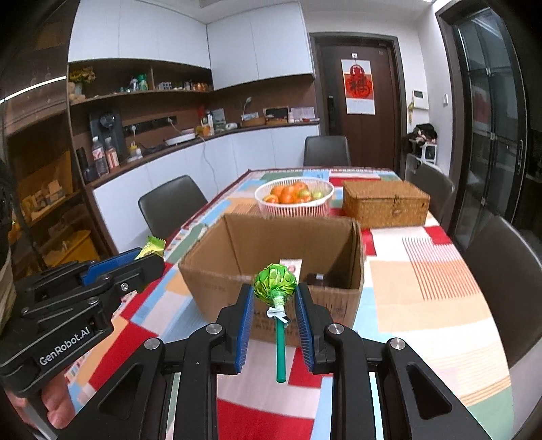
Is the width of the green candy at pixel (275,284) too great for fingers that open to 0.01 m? yep
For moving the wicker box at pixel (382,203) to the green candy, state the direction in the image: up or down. down
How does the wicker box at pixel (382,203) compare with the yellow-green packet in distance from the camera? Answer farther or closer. farther
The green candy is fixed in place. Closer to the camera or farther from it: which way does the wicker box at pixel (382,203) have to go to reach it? closer
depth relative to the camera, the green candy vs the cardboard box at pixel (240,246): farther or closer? closer
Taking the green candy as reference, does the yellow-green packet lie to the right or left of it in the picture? left
